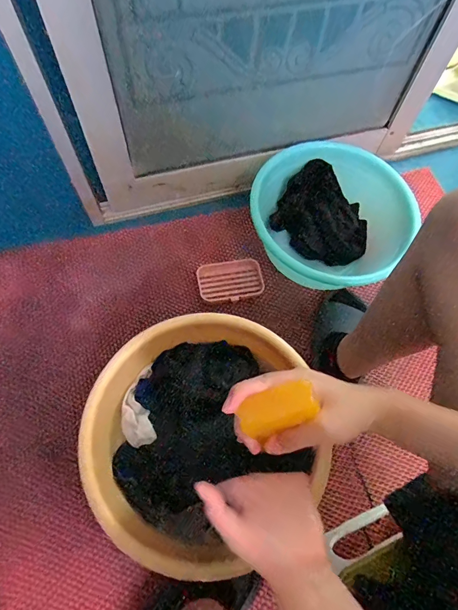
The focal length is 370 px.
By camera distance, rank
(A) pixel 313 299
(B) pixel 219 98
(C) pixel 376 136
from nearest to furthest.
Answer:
(B) pixel 219 98 → (A) pixel 313 299 → (C) pixel 376 136

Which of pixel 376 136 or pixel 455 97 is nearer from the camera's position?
pixel 376 136

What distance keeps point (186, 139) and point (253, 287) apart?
0.32 meters

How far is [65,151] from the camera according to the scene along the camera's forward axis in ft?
2.07

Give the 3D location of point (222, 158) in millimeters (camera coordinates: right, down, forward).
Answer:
(-14, -312, 789)

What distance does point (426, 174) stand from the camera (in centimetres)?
86.4

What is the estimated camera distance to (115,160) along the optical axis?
0.69 meters

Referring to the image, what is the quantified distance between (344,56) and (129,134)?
41.7 cm

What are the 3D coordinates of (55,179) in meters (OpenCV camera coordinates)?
(-0.316, -0.229, 0.678)

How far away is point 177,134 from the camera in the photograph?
70.1 cm

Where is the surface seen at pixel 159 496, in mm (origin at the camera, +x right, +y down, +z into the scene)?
(-104, 289, 561)

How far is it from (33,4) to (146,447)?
2.026 feet

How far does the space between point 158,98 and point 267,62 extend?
0.647ft

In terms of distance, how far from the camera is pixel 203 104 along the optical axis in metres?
0.67

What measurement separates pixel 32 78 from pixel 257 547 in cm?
62.5

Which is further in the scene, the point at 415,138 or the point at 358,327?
the point at 415,138

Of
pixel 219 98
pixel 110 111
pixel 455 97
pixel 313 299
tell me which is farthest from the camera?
pixel 455 97

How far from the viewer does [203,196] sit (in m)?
0.82

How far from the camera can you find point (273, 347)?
2.021 feet

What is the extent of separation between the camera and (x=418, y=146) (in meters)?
0.92

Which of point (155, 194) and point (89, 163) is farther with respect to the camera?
point (155, 194)

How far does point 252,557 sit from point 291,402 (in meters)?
0.12

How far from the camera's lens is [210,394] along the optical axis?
637 mm
